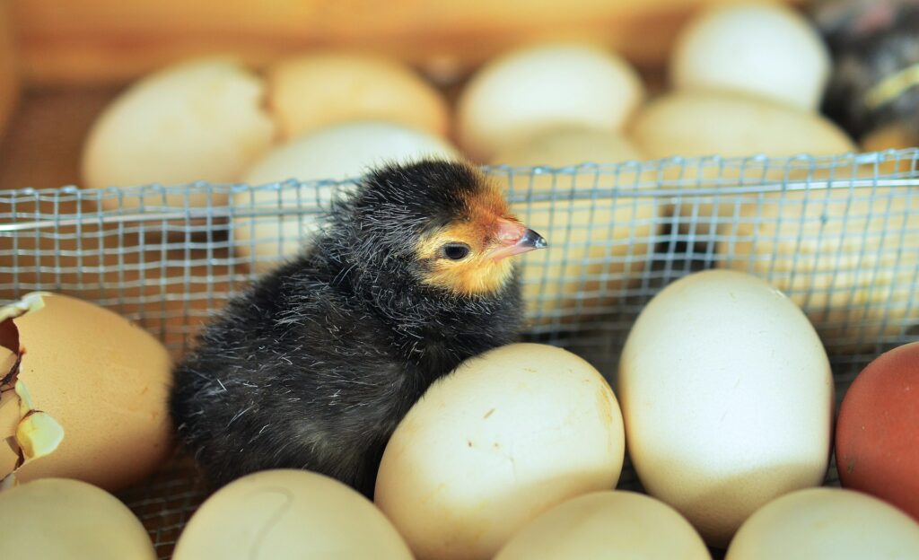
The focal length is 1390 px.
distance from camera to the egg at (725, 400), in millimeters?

287

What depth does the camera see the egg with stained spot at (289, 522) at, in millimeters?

253

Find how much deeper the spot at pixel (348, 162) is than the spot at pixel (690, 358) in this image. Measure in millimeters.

78

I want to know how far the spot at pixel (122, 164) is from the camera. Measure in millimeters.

402

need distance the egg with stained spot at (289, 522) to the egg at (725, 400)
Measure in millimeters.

94

